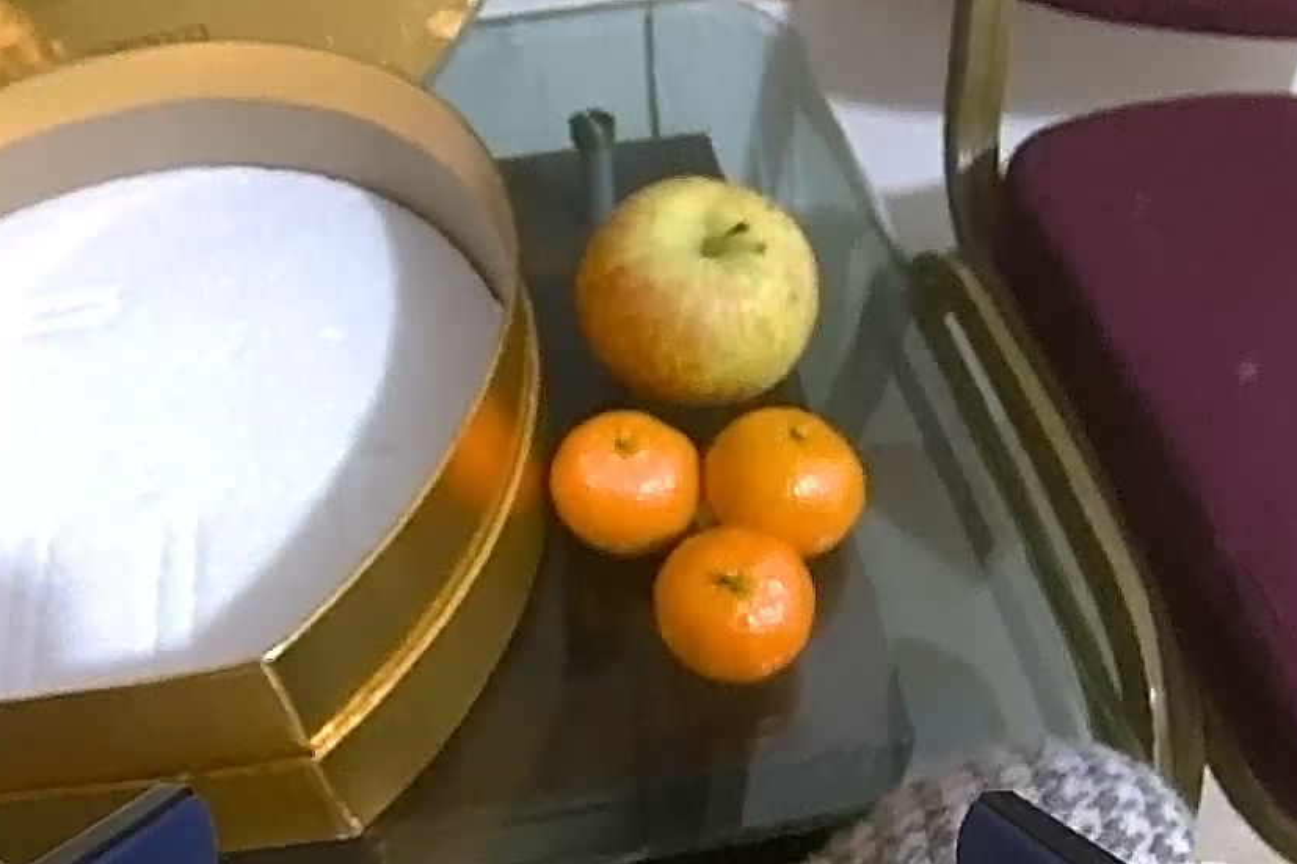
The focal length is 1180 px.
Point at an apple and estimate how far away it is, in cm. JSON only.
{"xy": [697, 294], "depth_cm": 35.3}
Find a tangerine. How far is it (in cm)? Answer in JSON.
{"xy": [731, 598], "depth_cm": 31.6}
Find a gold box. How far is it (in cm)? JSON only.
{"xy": [295, 747], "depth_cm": 27.8}
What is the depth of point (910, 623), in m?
0.384
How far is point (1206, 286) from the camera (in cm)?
42.8
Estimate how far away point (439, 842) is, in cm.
32.8
